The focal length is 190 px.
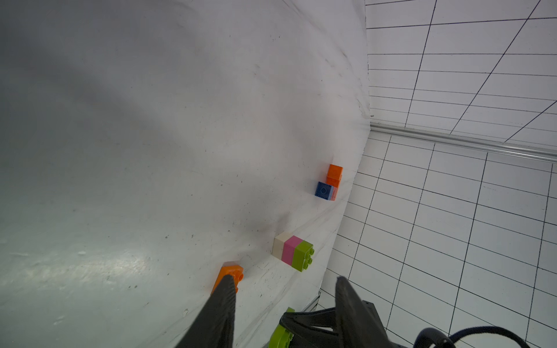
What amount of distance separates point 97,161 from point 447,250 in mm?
930

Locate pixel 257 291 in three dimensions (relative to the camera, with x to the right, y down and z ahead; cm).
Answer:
(-5.1, 18.2, 32.5)

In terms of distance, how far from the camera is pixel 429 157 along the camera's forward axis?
0.798 metres

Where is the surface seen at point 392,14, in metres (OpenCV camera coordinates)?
(0.232, -0.334, 0.435)

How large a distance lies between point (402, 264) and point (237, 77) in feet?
2.729

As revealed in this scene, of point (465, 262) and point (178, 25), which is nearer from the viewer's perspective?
point (178, 25)

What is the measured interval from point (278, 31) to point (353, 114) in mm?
426

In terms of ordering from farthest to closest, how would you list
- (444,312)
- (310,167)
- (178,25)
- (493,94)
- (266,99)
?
(444,312) → (493,94) → (310,167) → (266,99) → (178,25)

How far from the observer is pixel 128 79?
113 mm

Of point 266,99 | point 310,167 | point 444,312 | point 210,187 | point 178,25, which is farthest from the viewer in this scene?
point 444,312

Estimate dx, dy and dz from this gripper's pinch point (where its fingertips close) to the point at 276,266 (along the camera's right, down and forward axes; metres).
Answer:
(-0.022, 0.114, 0.276)

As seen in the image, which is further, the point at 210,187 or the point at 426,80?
the point at 426,80

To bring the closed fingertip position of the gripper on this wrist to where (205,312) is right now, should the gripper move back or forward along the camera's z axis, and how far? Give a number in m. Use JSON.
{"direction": "back", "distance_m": 0.024}

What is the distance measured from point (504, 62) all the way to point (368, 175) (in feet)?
1.671

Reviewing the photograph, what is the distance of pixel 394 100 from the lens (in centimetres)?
68.4

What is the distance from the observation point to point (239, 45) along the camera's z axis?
17.3 centimetres

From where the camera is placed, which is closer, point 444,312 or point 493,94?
point 493,94

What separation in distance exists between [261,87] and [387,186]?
0.773 m

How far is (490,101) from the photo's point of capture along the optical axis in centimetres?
54.9

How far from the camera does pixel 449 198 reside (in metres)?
0.734

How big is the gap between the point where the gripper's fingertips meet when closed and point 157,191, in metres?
0.114

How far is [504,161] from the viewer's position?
70.2 cm

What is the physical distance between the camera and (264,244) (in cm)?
30.9

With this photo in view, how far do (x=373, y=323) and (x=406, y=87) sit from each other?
0.709 metres

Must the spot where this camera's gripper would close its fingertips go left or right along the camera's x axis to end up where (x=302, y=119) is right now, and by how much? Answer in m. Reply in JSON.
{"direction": "right", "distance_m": 0.023}

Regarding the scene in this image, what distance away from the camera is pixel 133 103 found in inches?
4.63

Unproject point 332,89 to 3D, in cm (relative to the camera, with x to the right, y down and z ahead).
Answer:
(9.0, -15.9, 39.2)
